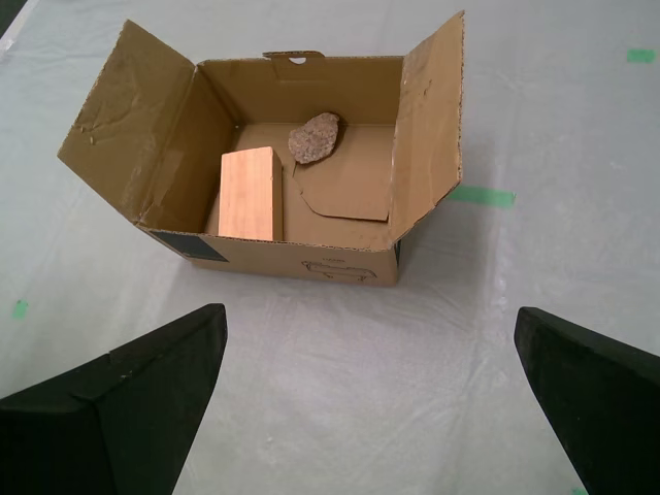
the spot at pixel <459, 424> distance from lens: 33.7 centimeters
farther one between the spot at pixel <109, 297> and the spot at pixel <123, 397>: the spot at pixel <109, 297>
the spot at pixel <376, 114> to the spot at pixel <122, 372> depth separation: 37.7 centimeters
